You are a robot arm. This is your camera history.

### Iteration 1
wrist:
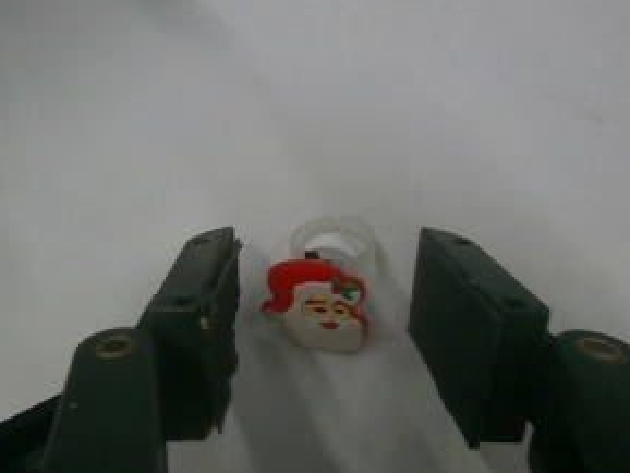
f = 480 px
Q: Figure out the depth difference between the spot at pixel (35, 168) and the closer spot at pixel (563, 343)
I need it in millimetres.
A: Approximately 62 millimeters.

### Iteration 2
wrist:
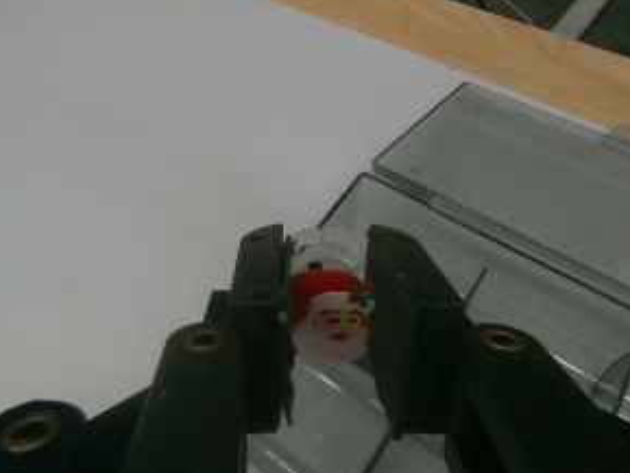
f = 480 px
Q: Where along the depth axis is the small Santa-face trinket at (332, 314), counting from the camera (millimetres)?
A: Approximately 87 millimeters.
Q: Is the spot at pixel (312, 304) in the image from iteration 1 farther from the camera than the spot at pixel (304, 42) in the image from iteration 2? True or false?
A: False.
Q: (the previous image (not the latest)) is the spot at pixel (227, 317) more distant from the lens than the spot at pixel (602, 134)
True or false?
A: False.
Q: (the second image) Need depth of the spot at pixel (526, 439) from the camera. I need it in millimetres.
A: Approximately 51 millimeters.
